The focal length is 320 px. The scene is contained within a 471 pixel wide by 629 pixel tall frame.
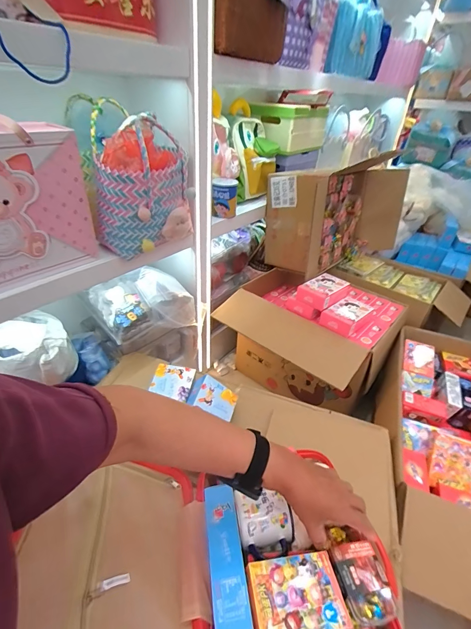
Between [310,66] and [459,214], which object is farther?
[459,214]

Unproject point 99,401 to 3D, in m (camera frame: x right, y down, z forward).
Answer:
(-0.136, 0.087, 0.319)

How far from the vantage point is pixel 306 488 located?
42.0 centimetres

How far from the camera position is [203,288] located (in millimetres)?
1030

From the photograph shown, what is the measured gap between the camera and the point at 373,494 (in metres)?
0.614

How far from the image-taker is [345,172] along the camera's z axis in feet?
3.331

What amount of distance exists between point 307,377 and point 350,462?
371 mm

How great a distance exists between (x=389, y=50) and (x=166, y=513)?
2166mm

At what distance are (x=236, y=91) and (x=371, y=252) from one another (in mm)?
835

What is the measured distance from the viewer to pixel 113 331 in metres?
0.817

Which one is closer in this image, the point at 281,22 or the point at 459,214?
the point at 281,22

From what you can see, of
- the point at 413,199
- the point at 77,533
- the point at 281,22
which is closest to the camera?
the point at 77,533

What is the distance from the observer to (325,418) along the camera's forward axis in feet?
2.459

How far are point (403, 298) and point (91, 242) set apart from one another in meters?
0.978

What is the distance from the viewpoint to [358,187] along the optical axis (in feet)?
4.026

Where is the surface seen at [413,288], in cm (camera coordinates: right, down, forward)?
(65.3, -9.7, 116.8)

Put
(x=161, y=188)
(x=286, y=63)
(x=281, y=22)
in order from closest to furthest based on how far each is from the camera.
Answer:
(x=161, y=188) → (x=281, y=22) → (x=286, y=63)

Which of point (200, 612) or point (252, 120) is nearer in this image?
point (200, 612)

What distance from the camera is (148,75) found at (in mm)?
750

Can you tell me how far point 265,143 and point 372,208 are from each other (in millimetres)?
504

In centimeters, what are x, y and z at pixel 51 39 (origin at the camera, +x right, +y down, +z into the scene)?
(-27.4, -41.0, 47.4)

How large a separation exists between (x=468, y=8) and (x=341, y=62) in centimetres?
94.7

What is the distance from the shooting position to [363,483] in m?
0.635
